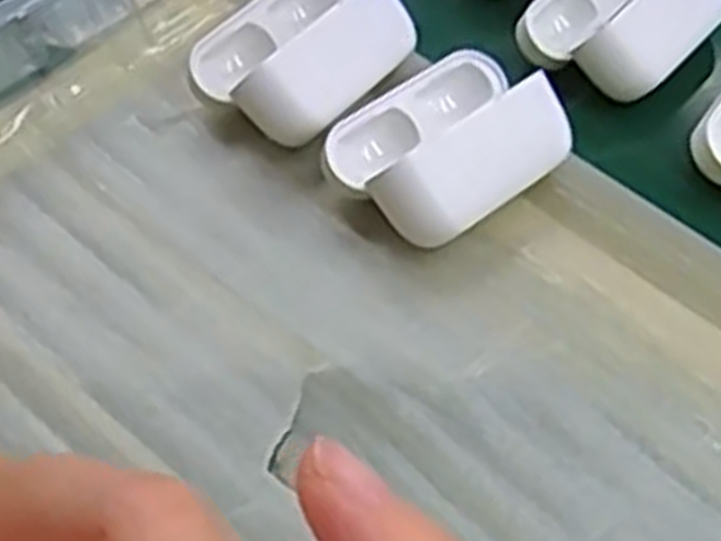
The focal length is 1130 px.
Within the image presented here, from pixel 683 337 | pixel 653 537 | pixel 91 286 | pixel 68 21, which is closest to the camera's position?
pixel 653 537

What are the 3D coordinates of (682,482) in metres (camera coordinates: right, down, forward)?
(0.080, 0.053, 0.276)

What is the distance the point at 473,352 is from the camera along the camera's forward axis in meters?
0.30

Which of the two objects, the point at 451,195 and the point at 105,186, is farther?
the point at 105,186

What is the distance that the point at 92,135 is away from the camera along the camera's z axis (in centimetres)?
36.8

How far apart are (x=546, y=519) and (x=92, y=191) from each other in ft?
0.57

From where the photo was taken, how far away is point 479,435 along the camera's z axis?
28.6 centimetres

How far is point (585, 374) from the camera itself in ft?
0.97

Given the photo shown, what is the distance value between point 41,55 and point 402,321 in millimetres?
166

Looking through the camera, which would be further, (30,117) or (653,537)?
(30,117)

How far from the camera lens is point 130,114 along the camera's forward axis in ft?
1.22

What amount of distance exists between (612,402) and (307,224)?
0.11 metres

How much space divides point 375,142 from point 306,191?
2.7 centimetres

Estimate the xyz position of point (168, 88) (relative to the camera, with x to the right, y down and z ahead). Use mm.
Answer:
(-63, -59, 376)

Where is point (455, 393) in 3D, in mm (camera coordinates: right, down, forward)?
(25, 32, 292)

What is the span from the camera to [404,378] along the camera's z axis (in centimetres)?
29.6

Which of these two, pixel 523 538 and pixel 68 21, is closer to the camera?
pixel 523 538

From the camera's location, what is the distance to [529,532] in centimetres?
27.4

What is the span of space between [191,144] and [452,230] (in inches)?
3.90

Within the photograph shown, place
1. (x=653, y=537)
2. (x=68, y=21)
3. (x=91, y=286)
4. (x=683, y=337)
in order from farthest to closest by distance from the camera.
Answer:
(x=68, y=21)
(x=91, y=286)
(x=683, y=337)
(x=653, y=537)

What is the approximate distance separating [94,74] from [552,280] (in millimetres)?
166

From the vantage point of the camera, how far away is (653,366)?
29.7 cm

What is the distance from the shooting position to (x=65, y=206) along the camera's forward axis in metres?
0.35
